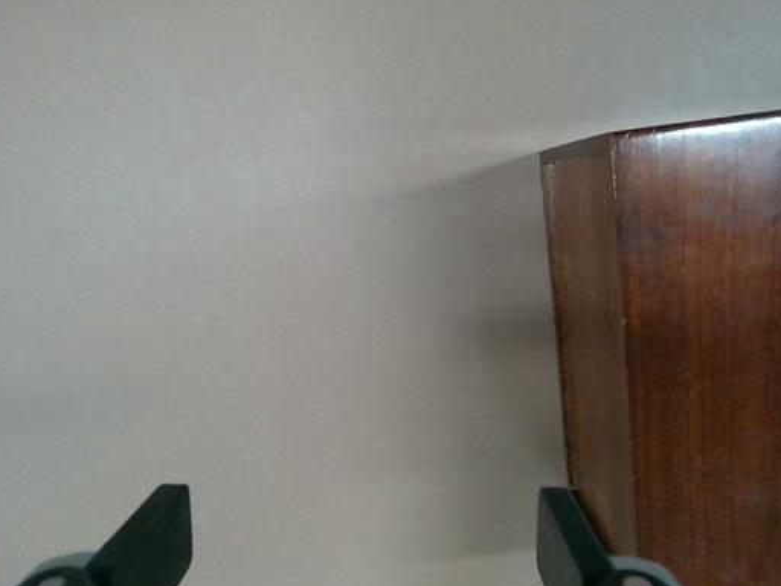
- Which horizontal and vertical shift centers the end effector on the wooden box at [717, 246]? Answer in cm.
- Correction is 20.0 cm to the right and 7.4 cm up.
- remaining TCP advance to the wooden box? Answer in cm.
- Approx. 19.6 cm.
